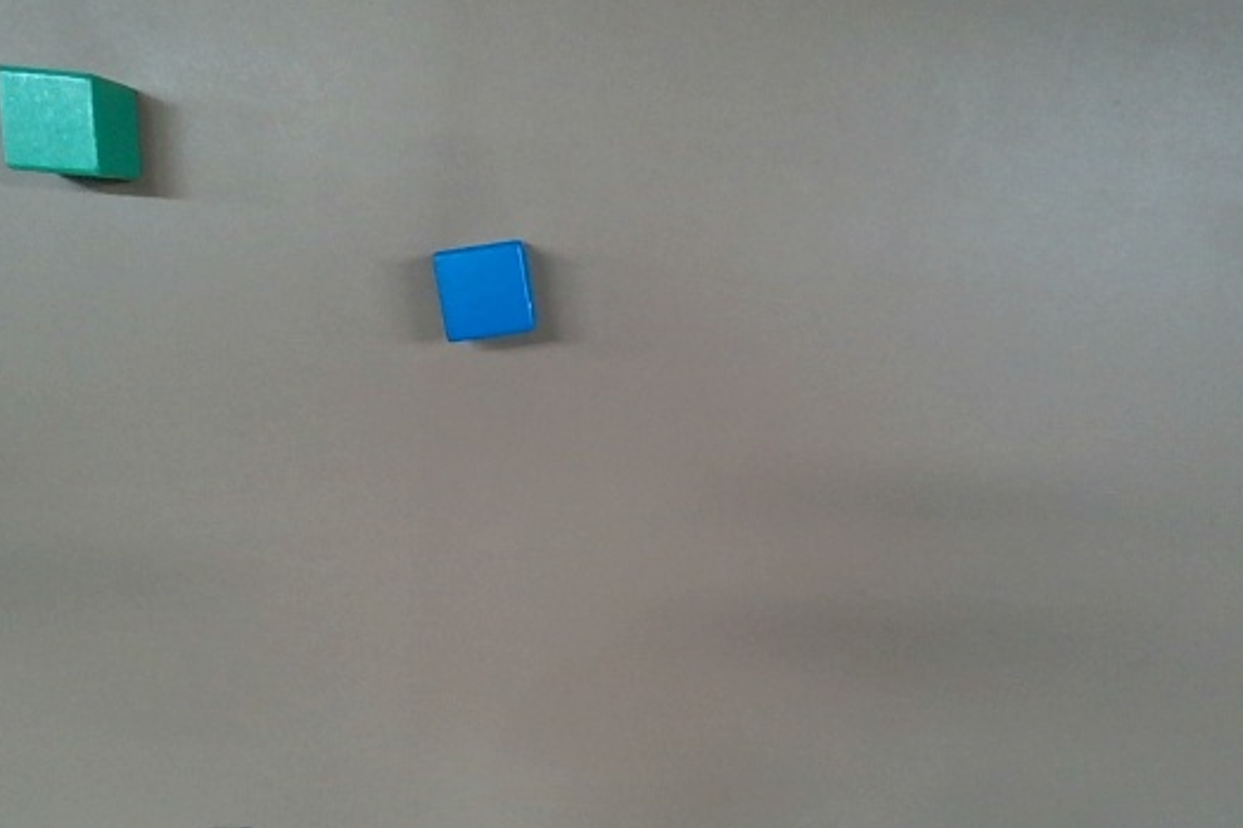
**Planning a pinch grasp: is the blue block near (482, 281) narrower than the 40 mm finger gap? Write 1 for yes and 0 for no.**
0

